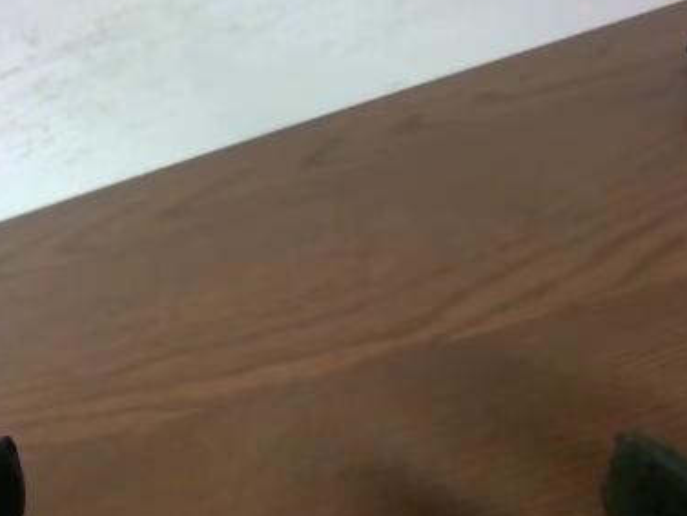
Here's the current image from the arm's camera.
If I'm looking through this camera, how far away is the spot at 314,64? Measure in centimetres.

About 57.9 cm.

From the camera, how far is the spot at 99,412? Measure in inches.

Depth: 13.7 in.

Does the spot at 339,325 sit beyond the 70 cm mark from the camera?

No

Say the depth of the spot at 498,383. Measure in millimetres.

293 mm.

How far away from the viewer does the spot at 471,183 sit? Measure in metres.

Its depth is about 0.439 m.

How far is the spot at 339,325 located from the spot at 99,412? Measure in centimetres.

About 15.5 cm, straight-line.

